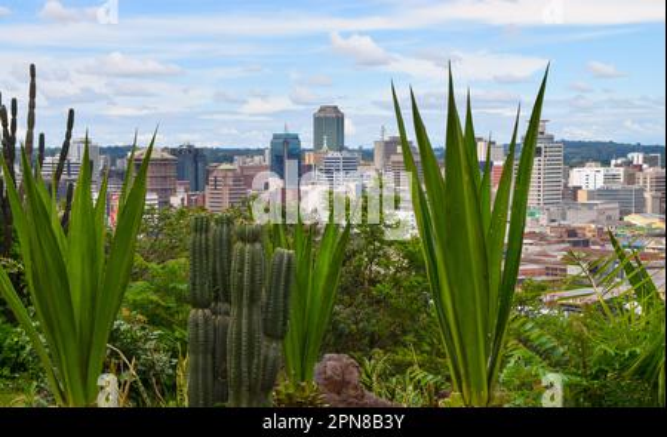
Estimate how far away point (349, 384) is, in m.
3.283
